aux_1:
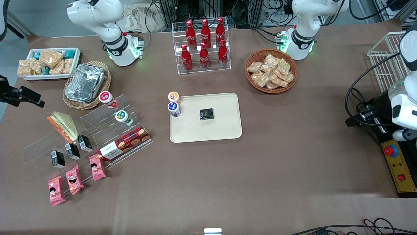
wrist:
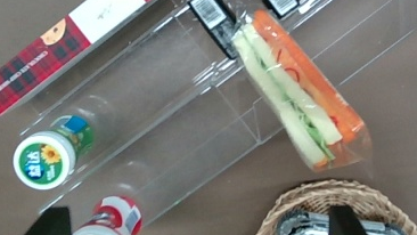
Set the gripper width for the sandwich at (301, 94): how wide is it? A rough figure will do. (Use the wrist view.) 5 cm
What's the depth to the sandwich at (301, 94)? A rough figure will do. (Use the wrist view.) 36 cm
